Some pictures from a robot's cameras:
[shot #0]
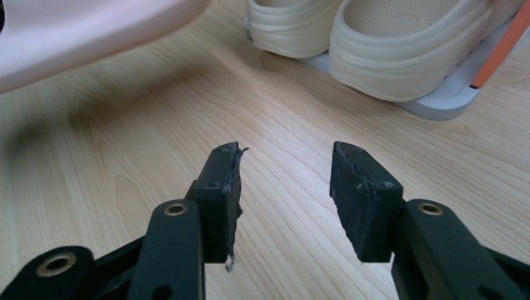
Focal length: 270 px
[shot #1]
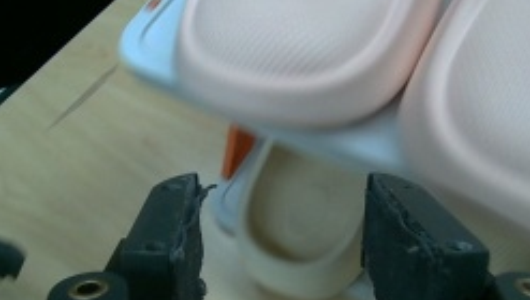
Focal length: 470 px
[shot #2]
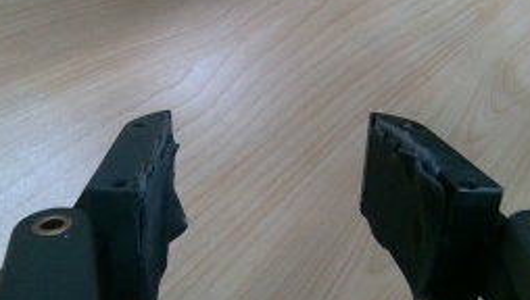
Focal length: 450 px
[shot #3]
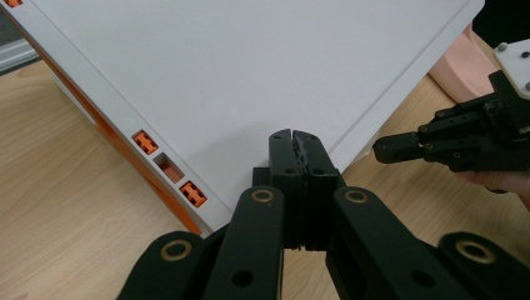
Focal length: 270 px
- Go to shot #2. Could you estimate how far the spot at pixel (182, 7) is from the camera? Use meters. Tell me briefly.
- Estimated at 0.228 metres.
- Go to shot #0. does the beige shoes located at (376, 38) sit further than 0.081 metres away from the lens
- Yes.
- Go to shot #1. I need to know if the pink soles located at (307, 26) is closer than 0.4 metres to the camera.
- Yes.
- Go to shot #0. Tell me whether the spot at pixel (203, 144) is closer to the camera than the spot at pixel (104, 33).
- No.
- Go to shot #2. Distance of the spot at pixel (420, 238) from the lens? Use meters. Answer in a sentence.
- The spot at pixel (420, 238) sits about 0.086 metres away.
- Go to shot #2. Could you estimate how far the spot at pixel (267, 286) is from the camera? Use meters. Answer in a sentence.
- It's roughly 0.192 metres from the lens.
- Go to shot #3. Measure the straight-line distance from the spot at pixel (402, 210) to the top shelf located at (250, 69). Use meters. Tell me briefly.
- Best guess: 0.268 metres.
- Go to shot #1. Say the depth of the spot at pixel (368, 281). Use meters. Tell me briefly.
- About 0.291 metres.
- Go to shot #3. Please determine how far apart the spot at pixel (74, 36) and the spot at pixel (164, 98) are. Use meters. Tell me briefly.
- Close to 0.046 metres.
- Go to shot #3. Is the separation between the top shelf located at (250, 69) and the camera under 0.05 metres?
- No.
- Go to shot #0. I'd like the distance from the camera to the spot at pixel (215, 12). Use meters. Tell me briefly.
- Maybe 0.362 metres.
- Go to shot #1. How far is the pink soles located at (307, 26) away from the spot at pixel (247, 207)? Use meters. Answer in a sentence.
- I'd say 0.118 metres.
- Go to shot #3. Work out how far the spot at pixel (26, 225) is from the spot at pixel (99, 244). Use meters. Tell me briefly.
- Just about 0.060 metres.
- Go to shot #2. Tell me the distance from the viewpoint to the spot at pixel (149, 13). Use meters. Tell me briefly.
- Maybe 0.217 metres.
